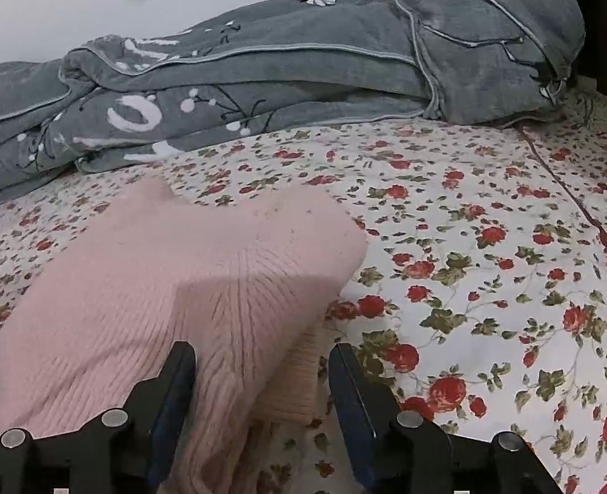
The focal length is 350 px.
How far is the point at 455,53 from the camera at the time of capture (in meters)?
0.41

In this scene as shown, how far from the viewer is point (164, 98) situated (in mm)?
484

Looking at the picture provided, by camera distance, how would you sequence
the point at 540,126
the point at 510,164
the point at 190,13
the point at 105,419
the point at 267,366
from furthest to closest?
the point at 190,13, the point at 540,126, the point at 510,164, the point at 267,366, the point at 105,419

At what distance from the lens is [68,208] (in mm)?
449

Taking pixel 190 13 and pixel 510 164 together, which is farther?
pixel 190 13

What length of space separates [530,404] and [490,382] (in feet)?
0.08

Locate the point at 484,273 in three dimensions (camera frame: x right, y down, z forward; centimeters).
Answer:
(12.2, 1.6, 21.4)

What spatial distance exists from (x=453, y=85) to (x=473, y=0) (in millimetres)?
146

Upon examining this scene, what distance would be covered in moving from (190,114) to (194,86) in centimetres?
4.6

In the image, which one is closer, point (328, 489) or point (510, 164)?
point (328, 489)

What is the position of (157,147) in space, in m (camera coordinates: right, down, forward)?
(-0.227, -0.161, 0.510)

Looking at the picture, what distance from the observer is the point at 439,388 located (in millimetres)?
152

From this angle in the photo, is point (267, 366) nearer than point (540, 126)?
Yes

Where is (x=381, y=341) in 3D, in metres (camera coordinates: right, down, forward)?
(0.043, 0.050, 0.183)

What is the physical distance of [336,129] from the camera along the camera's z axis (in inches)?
18.76

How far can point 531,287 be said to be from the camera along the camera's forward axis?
19.2 centimetres

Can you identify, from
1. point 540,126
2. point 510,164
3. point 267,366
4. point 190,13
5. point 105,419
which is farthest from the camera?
point 190,13

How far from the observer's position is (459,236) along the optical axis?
0.25 m

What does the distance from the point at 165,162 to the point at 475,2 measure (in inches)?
21.15

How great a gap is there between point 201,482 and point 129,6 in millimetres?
934

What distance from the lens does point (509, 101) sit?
409mm

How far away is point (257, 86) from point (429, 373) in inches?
17.75

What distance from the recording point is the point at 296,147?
44.7 cm
